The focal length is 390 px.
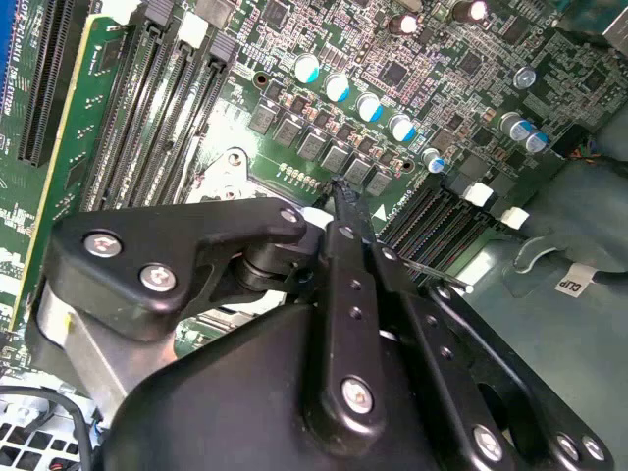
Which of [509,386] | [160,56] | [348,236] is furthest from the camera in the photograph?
[160,56]

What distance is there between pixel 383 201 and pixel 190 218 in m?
0.149

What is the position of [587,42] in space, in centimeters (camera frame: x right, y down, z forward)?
(12.9, -8.9, 18.1)

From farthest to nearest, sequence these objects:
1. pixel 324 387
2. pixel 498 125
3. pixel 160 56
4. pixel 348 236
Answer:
pixel 498 125, pixel 160 56, pixel 348 236, pixel 324 387

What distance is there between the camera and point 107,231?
75mm

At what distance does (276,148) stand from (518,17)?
0.129 meters

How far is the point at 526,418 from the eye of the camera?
0.295 feet

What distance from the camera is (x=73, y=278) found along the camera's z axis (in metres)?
0.067

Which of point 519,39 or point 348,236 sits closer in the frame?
point 348,236

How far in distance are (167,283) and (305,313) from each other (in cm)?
3.2

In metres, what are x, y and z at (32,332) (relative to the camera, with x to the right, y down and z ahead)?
(-0.058, 0.021, 0.080)

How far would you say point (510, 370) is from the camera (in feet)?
0.328

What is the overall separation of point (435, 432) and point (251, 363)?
0.119 ft

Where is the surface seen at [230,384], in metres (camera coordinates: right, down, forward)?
(-0.014, 0.025, 0.064)

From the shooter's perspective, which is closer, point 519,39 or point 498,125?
point 519,39

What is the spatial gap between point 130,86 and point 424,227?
17.5 centimetres

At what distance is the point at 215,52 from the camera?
0.178m

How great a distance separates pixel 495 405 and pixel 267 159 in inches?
6.05

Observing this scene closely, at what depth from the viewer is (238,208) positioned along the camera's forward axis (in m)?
0.106

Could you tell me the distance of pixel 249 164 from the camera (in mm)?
208

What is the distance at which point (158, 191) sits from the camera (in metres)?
0.213

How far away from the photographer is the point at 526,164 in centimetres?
21.3

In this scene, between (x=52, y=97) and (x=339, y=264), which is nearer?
(x=339, y=264)
